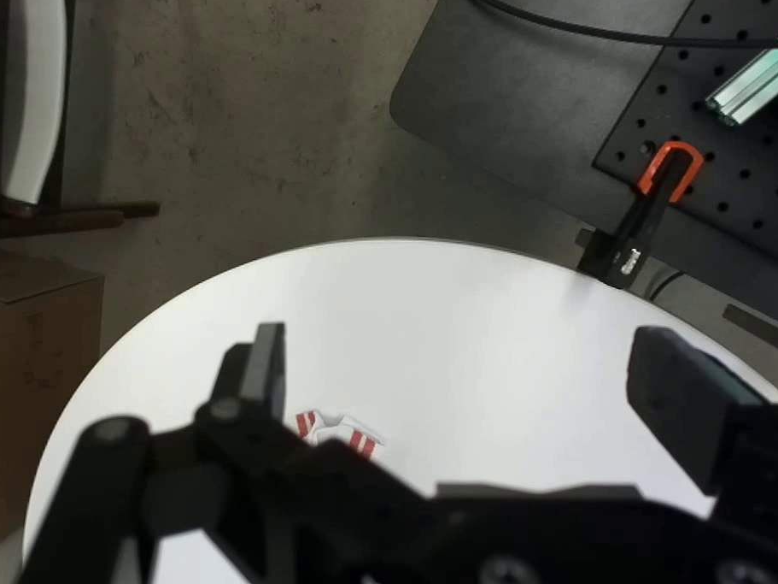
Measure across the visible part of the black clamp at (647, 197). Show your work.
Actual size ≈ 11.9 cm
Opposite edges: (600, 280), (680, 142)
Size in pixels = √((680 − 600)² + (280 − 142)²) = 160 px
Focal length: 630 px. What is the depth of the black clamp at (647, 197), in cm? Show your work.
Depth = focal length × actual size ÷ size in pixels = 630 × 11.9 ÷ 160 = 46.9 cm
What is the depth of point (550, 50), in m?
0.506
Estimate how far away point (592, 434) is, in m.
0.548
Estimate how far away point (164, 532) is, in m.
0.111
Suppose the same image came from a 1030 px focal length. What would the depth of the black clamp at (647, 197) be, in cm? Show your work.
Depth = focal length × actual size ÷ size in pixels = 1030 × 11.9 ÷ 160 = 76.6 cm
